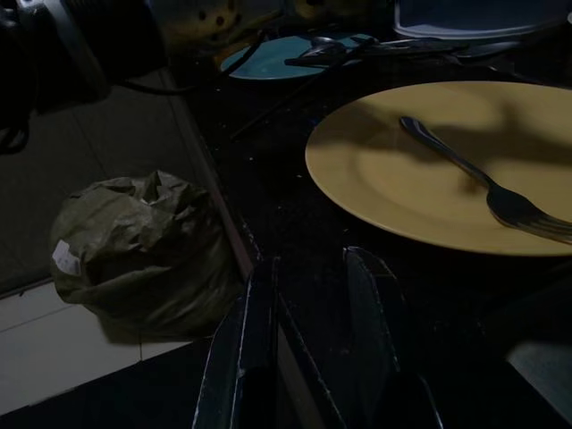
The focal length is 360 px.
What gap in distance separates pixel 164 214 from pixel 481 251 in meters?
0.911

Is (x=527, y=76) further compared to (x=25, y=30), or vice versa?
(x=527, y=76)

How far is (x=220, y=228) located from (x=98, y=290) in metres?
0.367

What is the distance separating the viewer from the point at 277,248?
21.1 centimetres

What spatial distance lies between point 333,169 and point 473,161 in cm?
9.6

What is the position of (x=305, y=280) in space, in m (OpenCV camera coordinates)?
(0.011, 0.039, 0.188)

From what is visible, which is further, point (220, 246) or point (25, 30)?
point (220, 246)

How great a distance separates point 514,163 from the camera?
0.233 m

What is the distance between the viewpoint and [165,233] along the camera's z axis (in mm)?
948

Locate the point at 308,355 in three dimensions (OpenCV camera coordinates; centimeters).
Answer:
(1.1, 6.5, 15.4)

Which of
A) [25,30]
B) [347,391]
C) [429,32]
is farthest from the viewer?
[429,32]

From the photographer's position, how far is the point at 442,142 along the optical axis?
0.855 feet

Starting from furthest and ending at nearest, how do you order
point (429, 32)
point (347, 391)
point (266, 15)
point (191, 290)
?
point (191, 290) → point (429, 32) → point (266, 15) → point (347, 391)

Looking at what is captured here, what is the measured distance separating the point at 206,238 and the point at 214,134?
72.7 cm

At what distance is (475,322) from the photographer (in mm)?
155

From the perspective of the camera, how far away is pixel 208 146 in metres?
0.338

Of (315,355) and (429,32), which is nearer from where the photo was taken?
(315,355)

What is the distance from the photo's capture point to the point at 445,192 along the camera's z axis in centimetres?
21.8

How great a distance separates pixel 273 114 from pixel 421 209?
0.212 m

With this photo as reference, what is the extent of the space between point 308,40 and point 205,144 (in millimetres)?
341

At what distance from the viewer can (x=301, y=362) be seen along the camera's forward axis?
0.516 feet

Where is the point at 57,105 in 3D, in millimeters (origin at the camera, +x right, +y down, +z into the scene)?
(-141, -62, 222)

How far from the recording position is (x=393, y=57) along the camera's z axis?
455mm
